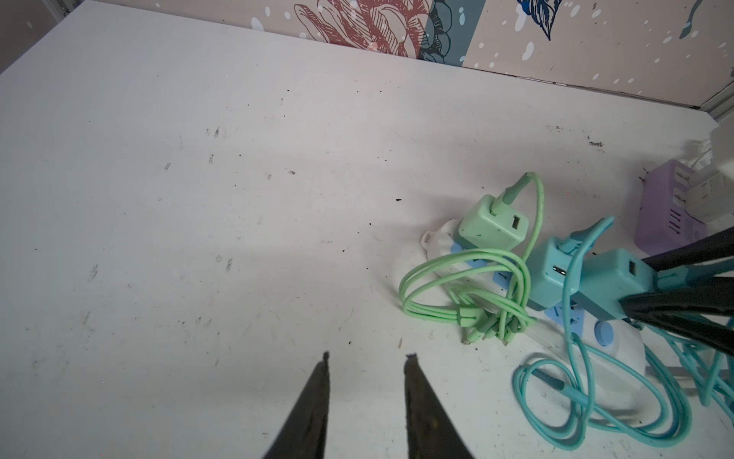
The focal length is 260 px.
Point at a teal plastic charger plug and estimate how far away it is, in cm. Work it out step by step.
Position in the image: (617, 276)
Opposite edges: (592, 314), (633, 255)
Apparent size = √((633 − 592)² + (314 − 255)²) = 72 px
Real size ≈ 4.9 cm
Distance from the camera = focal length × real size / apparent size = 260 × 4.9 / 72 = 17.7 cm
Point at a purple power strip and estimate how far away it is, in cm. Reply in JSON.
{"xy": [669, 228], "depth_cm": 28.9}
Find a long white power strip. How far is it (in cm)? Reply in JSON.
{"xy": [617, 340], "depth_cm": 21.5}
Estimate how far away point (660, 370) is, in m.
0.23
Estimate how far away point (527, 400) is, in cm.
20.9
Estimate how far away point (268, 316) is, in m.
0.21
